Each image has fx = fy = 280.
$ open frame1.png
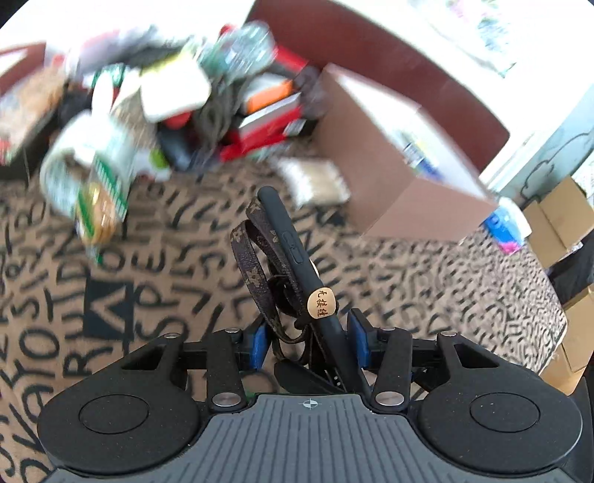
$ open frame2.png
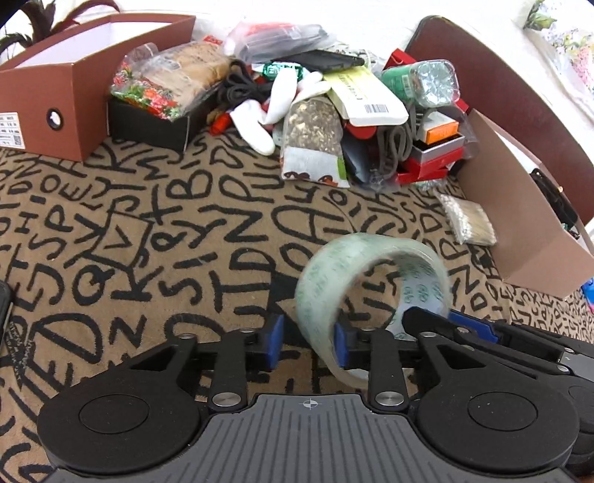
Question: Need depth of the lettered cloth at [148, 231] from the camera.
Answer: Approximately 188 mm

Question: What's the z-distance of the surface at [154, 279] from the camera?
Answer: Approximately 169 mm

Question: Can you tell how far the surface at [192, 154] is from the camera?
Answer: Approximately 253 mm

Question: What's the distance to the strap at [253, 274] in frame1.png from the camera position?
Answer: Approximately 133 mm

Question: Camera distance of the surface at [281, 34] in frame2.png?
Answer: Approximately 280 mm

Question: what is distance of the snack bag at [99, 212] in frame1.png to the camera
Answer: Approximately 162 mm

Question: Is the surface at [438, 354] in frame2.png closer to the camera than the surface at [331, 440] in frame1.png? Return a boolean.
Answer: False

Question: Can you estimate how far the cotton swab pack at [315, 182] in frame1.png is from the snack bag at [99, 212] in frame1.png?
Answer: Approximately 256 mm

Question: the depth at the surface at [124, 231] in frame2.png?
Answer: Approximately 181 mm

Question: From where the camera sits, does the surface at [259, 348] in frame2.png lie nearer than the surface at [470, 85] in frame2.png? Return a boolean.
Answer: True

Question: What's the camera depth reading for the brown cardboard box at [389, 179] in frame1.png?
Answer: Approximately 307 mm

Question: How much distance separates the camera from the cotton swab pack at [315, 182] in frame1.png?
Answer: Approximately 347 mm

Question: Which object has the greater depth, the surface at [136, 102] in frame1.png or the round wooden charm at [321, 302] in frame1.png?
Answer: The surface at [136, 102] in frame1.png

